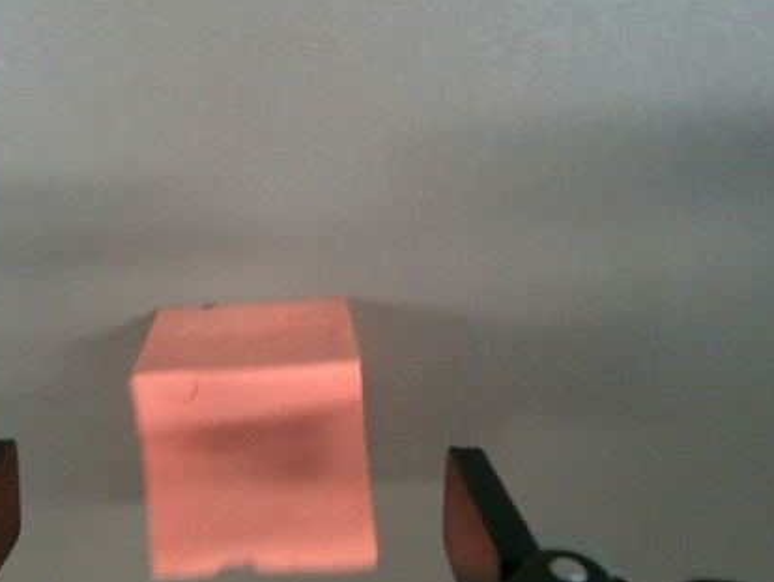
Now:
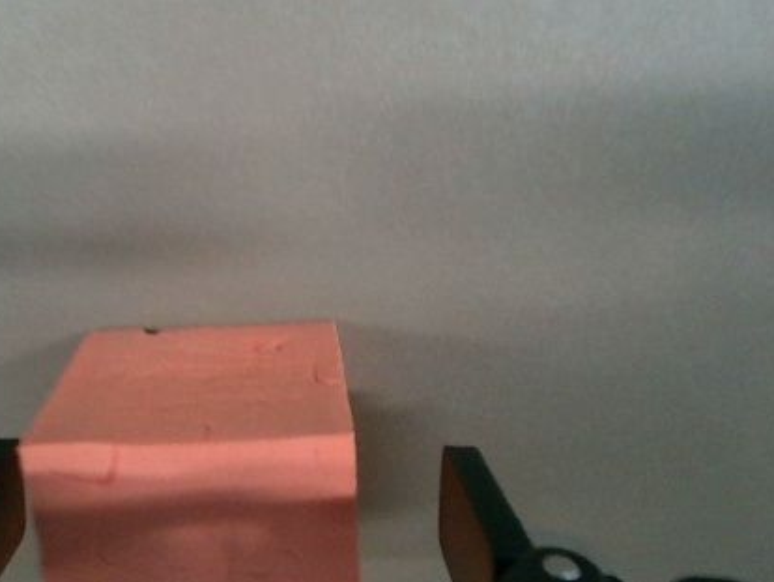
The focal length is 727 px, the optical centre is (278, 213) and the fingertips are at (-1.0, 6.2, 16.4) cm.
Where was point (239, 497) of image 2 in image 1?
[280, 410]
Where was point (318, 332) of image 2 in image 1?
[333, 303]
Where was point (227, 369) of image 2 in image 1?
[266, 329]
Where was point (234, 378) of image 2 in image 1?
[272, 335]
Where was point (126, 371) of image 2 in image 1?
[193, 332]
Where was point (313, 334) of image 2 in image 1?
[329, 305]
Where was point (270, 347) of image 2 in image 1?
[297, 314]
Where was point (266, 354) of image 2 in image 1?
[295, 319]
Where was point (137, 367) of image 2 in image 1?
[200, 329]
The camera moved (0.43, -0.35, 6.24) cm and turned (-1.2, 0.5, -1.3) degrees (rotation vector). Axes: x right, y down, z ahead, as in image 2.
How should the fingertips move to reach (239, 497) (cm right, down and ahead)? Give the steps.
In image 1: (280, 410)
Lens distortion: small
With the camera's turn undone = (280, 410) rotated by (1.2, -0.5, 1.3) degrees = (269, 394)
Parallax in y = 394 - 497 = -103 px
Pixels from centre = 394 - 213 = 181 px
Depth = (focal length * move down - pixels from centre * move ahead) / parallax = (727 * (-0.35) - 181 * 6.24) / (-103) = (-254.45 - 1129.44) / (-103) = -1383.89 / (-103) = 13.4 cm
Right of the camera = (x - centre x) * depth / focal length = (239 - 278) * 13.4 / 727 = -0.7 cm
Down from the camera = (y - centre y) * depth / focal length = (497 - 213) * 13.4 / 727 = 5.2 cm
Offset = (right, down, depth) - fingertips = (-0.7, 5.2, 13.4) - (-1.0, 6.2, 16.4) = (0.3, -1.0, -3.0) cm
If I closed now, would that point be between the fingertips? maybe
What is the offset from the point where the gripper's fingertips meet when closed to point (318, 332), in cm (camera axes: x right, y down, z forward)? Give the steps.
In image 1: (333, 303)
Lens distortion: small
With the camera's turn undone = (333, 303) rotated by (1.2, -0.5, 1.3) degrees = (325, 289)
Parallax in y = 289 - 332 = -43 px
Pixels from centre = 289 - 213 = 76 px
Depth = (focal length * move down - pixels from centre * move ahead) / parallax = (727 * (-0.35) - 76 * 6.24) / (-43) = (-254.45 - 474.24) / (-43) = -728.69 / (-43) = 16.9 cm
Right of the camera = (x - centre x) * depth / focal length = (318 - 278) * 16.9 / 727 = 0.9 cm
Down from the camera = (y - centre y) * depth / focal length = (332 - 213) * 16.9 / 727 = 2.8 cm
Offset = (right, down, depth) - fingertips = (0.9, 2.8, 16.9) - (-1.0, 6.2, 16.4) = (1.9, -3.4, 0.5) cm
If I closed now, would that point be between the fingertips? no
